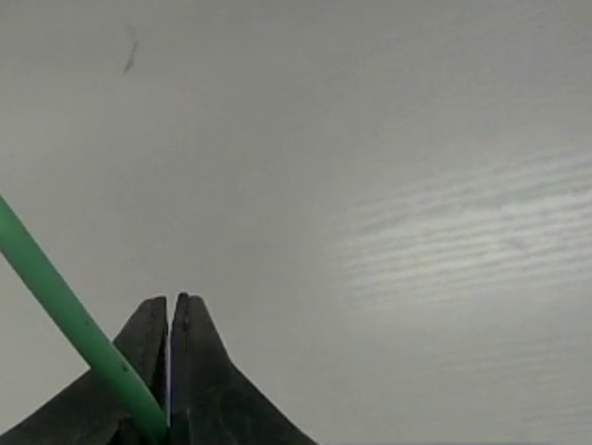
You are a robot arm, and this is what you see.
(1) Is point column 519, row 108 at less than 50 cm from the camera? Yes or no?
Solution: yes
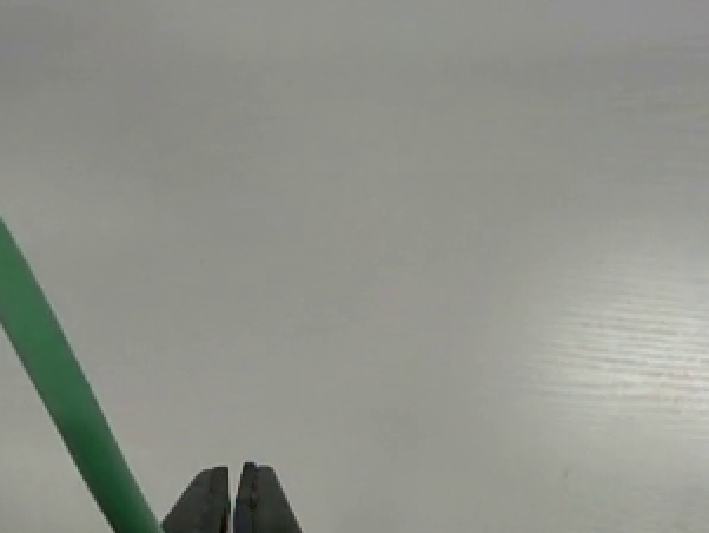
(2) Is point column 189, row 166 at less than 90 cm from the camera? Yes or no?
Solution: yes
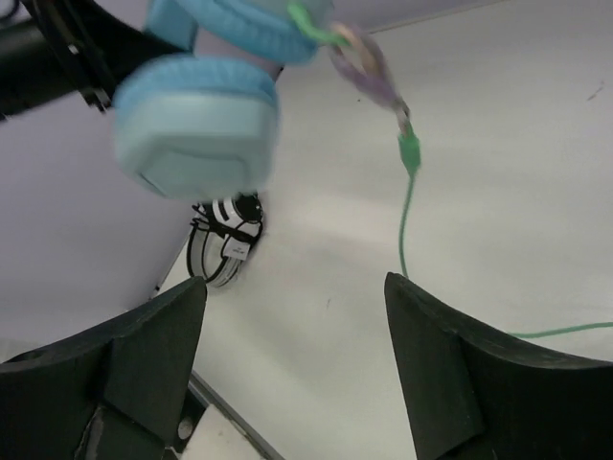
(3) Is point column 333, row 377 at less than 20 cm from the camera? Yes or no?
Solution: no
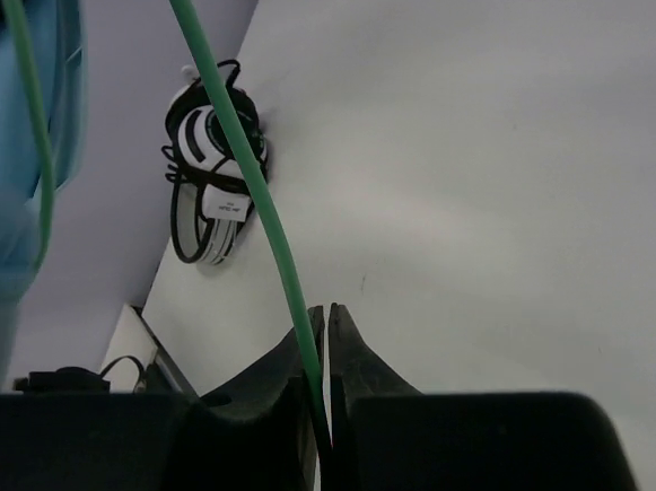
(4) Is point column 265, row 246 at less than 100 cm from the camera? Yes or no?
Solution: yes
